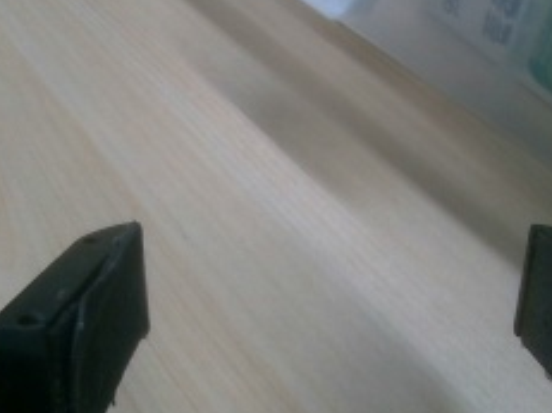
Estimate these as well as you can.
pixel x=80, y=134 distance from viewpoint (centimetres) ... 20.0
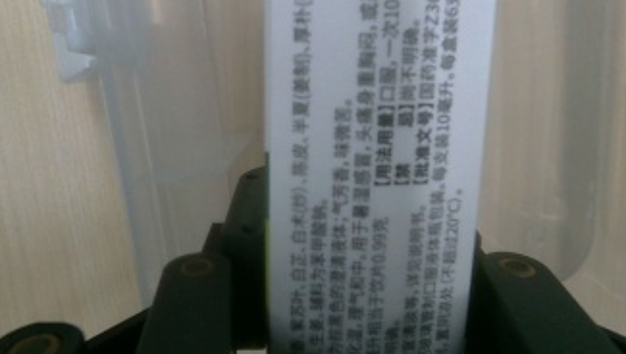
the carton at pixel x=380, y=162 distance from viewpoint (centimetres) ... 6.2
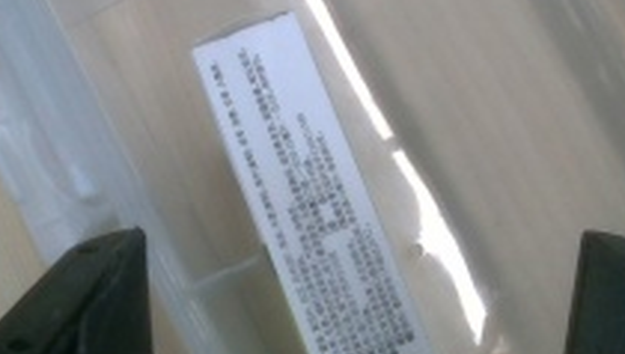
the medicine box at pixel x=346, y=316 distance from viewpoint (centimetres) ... 15.2
